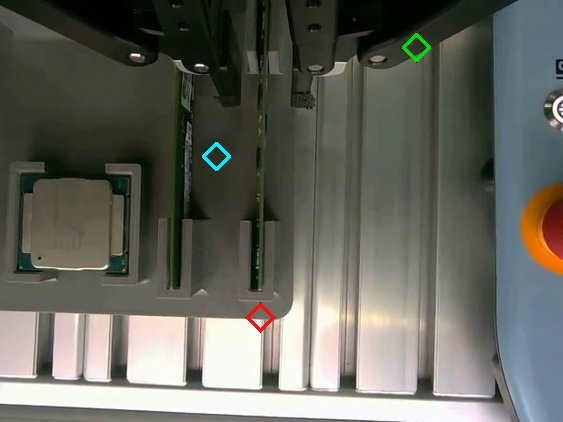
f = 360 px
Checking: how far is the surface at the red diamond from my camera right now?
roughly 7.1 inches
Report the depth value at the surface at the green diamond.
roughly 3.5 inches
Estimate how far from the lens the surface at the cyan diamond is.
roughly 7.1 inches
